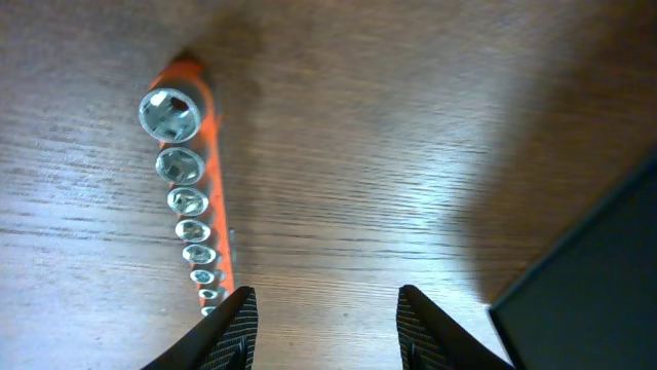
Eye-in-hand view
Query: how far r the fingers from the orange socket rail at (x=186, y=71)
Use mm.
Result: approximately 79 millimetres
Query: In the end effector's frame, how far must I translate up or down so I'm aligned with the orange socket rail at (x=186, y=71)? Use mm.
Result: up: 59 millimetres
